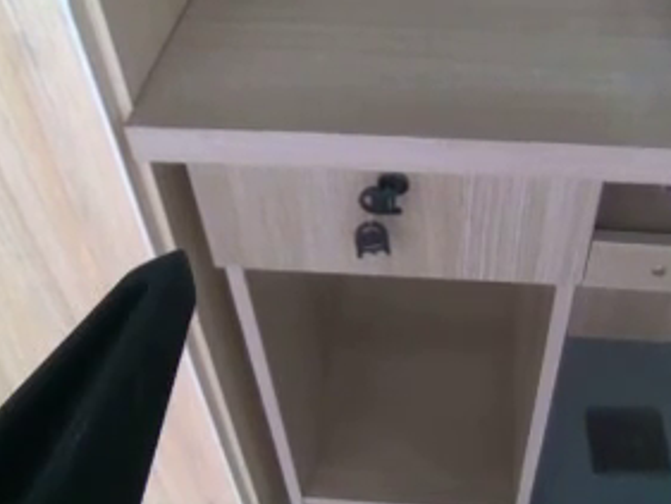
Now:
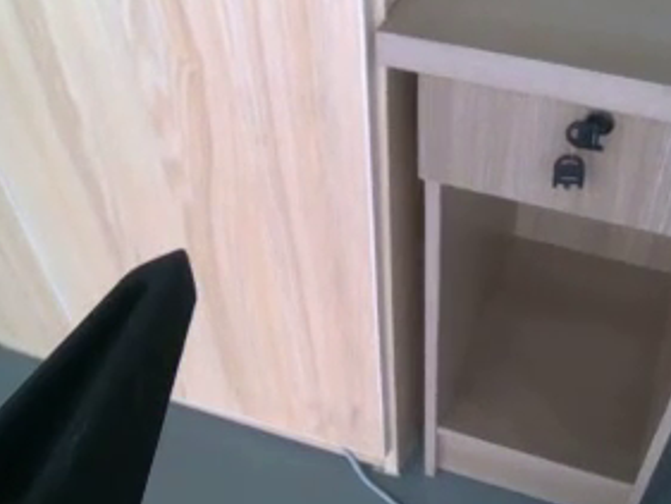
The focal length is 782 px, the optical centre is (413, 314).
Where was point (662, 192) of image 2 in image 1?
[474, 241]
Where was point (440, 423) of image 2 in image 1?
[305, 494]
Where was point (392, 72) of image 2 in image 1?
[157, 166]
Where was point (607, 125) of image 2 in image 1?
[402, 186]
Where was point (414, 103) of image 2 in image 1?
[189, 193]
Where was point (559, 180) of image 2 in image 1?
[364, 249]
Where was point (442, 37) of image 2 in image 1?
[201, 120]
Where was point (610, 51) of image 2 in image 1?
[387, 107]
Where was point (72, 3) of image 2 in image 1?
out of view
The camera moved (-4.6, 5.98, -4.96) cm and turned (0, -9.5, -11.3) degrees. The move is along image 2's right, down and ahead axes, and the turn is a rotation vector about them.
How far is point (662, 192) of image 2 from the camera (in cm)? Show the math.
In image 1: (474, 241)
Lens distortion: small
Corrected for the turn = (474, 241) rotated by (0, 9.5, 11.3) degrees = (620, 266)
Disparity in y = 266 − 192 = 74 px
Pixels from centre = 266 − 314 = -48 px
Depth = (focal length × move down − pixels from centre × move ahead) / disparity = (782 × 5.98 − (-48) × (-4.96)) / 74 = (4676.36 − 238.08) / 74 = 4438.28 / 74 = 60.0 cm
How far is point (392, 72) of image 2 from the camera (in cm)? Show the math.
In image 1: (157, 166)
Lens distortion: small
Corrected for the turn = (157, 166) rotated by (0, 9.5, 11.3) degrees = (326, 138)
Disparity in x = 326 − 392 = -66 px
Pixels from centre = 326 − 413 = -87 px
Depth = (focal length × move right − pixels from centre × move ahead) / disparity = (782 × (-4.6) − (-87) × (-4.96)) / (-66) = (-3597.2 − 431.52) / (-66) = -4028.72 / (-66) = 61.0 cm
